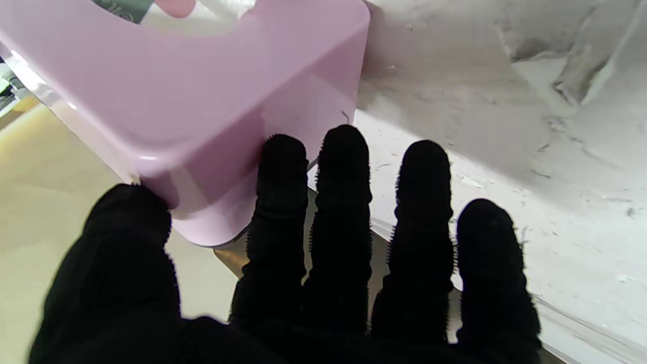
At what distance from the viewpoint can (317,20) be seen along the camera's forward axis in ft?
0.406

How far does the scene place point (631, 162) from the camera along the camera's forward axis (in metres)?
0.106

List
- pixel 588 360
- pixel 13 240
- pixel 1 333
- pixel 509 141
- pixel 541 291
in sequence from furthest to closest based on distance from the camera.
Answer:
pixel 13 240 > pixel 1 333 > pixel 588 360 > pixel 541 291 > pixel 509 141

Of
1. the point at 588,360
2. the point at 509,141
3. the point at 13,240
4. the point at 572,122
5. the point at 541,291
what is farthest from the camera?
the point at 13,240

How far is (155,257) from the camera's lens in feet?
0.259

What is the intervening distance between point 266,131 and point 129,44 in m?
0.056

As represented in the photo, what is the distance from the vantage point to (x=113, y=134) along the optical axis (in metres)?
0.093

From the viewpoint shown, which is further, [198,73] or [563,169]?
[563,169]

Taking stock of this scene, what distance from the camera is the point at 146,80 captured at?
0.103 m

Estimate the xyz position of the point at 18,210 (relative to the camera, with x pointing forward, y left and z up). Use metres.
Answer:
(0.641, 0.654, -0.062)

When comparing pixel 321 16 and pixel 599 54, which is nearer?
pixel 599 54

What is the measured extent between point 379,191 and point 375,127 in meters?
0.110

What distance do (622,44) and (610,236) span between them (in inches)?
4.02

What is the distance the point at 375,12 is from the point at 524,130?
0.081 m

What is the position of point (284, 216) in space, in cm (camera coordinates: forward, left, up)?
(11.0, 1.4, -1.3)

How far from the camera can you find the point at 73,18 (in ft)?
0.368

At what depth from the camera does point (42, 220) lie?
2.031 ft

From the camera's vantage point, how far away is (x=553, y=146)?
0.407ft

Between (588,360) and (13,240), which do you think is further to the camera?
(13,240)

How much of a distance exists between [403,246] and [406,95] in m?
0.088

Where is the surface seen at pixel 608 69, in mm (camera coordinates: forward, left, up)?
(89, -85, 33)

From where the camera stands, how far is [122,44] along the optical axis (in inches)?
4.27

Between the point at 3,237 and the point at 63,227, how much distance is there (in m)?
0.139
